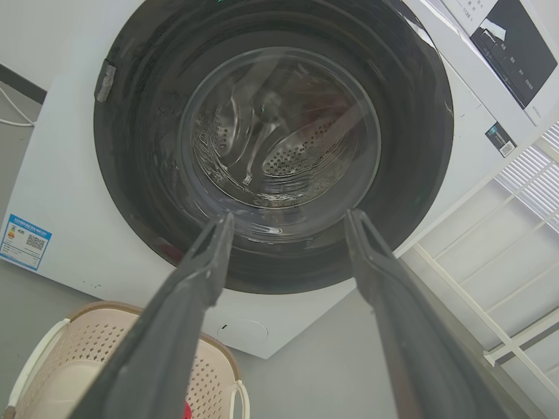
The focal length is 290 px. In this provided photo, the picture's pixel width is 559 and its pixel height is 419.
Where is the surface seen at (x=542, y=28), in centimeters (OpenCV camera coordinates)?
(39.1, -27.1, 37.7)

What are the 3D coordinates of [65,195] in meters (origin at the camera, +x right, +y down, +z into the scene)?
(-0.340, -0.023, 0.463)

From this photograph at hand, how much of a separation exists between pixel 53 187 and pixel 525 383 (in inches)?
96.60

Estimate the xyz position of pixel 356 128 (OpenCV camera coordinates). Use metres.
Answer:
(0.119, -0.127, 0.436)

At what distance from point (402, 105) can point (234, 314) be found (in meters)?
0.520

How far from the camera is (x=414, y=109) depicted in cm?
37.5

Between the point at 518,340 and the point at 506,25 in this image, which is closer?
the point at 506,25

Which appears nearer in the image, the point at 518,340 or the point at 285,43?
the point at 285,43

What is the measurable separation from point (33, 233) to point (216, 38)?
454 mm

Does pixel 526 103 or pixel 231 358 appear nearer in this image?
pixel 526 103

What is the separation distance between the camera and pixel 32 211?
18.76 inches

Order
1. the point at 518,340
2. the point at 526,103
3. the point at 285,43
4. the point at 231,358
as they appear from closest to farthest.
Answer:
1. the point at 285,43
2. the point at 526,103
3. the point at 231,358
4. the point at 518,340

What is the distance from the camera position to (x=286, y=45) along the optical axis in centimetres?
35.5

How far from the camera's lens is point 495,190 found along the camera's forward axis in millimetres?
1691

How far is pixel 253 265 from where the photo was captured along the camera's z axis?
506mm

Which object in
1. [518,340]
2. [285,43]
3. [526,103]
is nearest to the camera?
[285,43]

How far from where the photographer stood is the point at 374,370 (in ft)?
3.328

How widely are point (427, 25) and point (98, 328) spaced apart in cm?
68.0

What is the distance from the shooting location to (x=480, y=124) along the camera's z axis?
1.405ft

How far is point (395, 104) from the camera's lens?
380 mm

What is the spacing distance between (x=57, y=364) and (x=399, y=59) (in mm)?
685

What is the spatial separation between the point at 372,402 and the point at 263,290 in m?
0.683

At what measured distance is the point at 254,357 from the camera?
0.756 meters
